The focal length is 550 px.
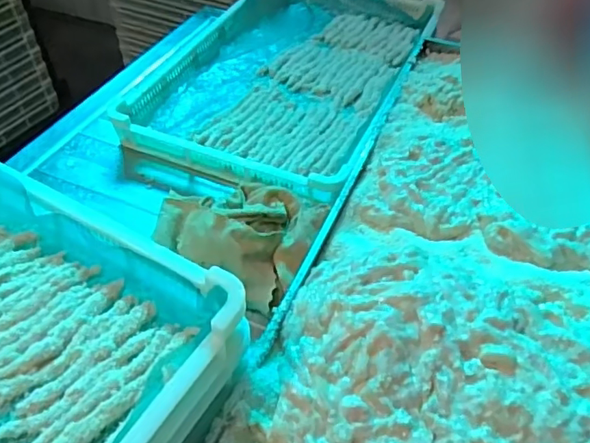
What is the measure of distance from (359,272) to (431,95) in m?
0.36

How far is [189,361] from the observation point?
0.44 metres

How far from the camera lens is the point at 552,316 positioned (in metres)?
0.53

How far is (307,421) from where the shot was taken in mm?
490

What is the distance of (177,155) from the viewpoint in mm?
849

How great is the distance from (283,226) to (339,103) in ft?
1.03

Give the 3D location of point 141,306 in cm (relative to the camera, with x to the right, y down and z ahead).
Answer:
(-14.0, 7.7, 51.0)

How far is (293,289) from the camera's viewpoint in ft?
1.94

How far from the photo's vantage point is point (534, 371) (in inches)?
19.17

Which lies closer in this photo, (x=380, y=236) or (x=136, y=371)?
(x=136, y=371)

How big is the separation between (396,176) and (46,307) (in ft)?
1.40

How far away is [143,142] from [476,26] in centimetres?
160.5

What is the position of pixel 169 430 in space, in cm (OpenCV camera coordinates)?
(-9.8, 16.2, 43.7)

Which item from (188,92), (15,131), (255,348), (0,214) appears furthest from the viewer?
(15,131)

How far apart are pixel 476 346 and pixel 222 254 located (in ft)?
0.99

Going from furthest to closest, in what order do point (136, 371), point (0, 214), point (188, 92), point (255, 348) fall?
point (188, 92), point (0, 214), point (255, 348), point (136, 371)

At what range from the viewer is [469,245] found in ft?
2.04

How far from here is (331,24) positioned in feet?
3.64

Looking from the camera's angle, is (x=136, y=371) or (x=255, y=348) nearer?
(x=136, y=371)

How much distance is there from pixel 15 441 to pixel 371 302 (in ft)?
1.06

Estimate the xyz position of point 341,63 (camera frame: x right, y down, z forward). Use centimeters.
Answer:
(8.6, -29.3, 100.3)

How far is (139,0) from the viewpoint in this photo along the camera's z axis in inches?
81.54

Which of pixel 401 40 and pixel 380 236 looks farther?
pixel 401 40
